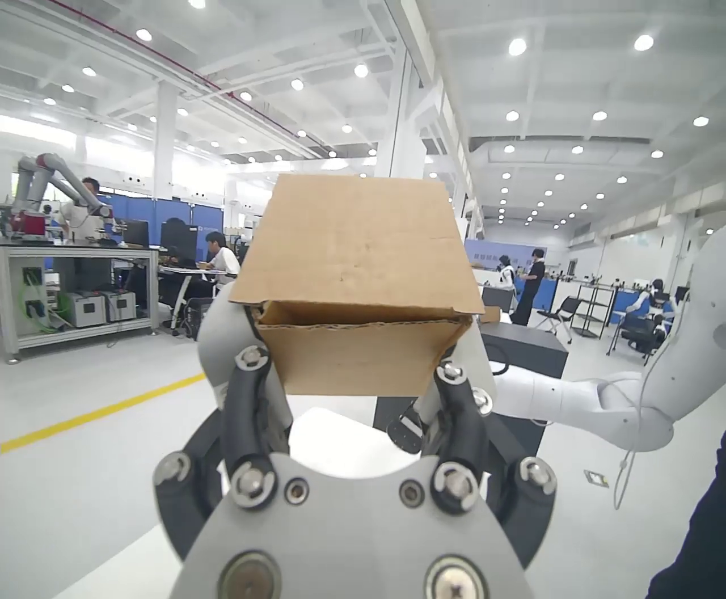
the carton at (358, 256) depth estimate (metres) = 0.10
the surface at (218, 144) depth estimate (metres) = 5.84
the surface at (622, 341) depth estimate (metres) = 5.00
